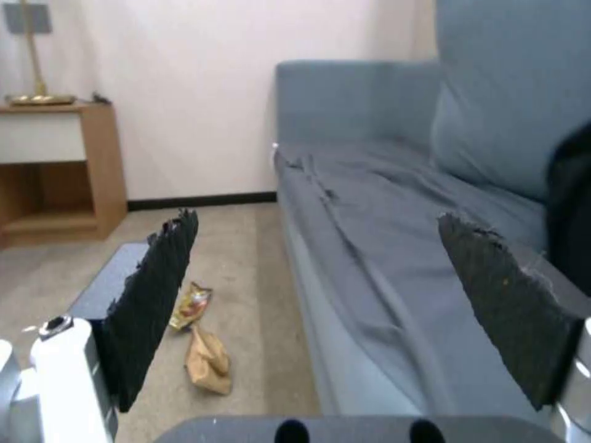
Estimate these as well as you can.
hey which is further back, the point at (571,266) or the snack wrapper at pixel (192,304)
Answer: snack wrapper at pixel (192,304)
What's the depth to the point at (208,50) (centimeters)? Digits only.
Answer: 153
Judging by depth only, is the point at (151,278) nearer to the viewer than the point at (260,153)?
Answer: Yes.
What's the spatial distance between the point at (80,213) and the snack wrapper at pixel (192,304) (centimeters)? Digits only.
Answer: 86
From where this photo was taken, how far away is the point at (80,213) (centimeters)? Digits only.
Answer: 140
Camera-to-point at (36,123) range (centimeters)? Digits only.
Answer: 119
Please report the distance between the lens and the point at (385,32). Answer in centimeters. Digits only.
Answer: 162
